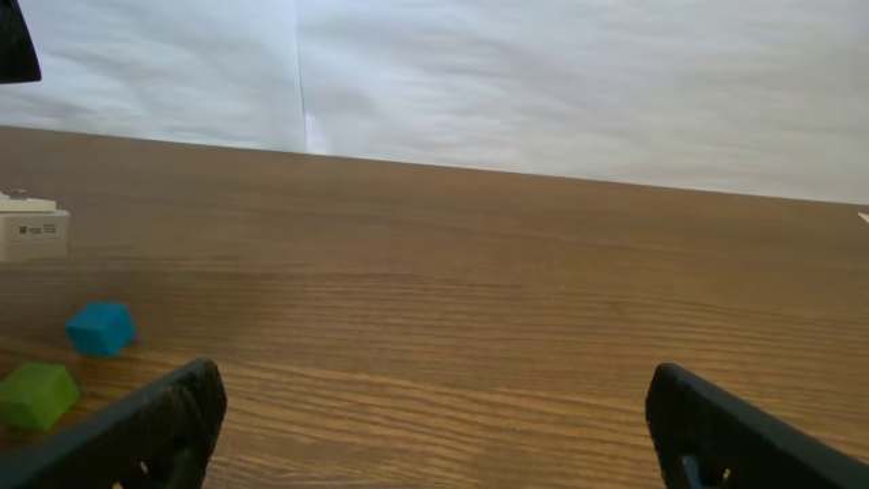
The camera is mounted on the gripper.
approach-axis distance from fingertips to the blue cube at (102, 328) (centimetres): 16.1
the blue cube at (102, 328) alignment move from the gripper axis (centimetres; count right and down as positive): [-22.7, 11.5]
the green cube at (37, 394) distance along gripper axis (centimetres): 10.7
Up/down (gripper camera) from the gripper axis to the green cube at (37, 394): down
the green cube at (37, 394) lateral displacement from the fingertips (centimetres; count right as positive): -22.9
